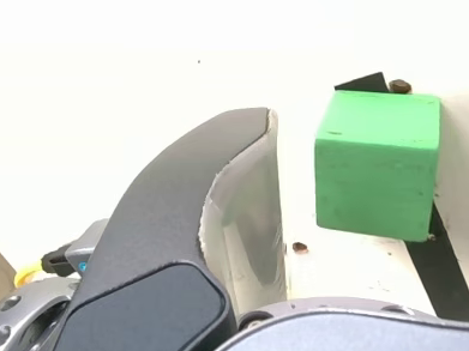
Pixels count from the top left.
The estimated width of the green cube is 4.0 cm.
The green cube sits 15.6 cm from the camera.
